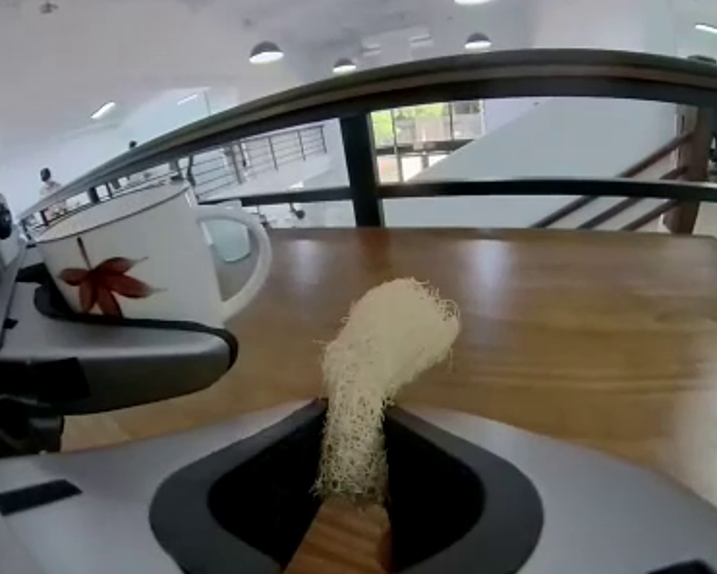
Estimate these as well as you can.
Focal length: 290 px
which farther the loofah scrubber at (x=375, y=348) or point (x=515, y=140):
point (x=515, y=140)
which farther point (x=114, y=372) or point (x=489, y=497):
point (x=114, y=372)
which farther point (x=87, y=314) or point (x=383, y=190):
point (x=383, y=190)
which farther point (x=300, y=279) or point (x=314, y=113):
point (x=314, y=113)
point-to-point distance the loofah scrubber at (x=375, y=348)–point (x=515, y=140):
189.0 centimeters
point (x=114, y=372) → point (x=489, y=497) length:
11.2 centimeters
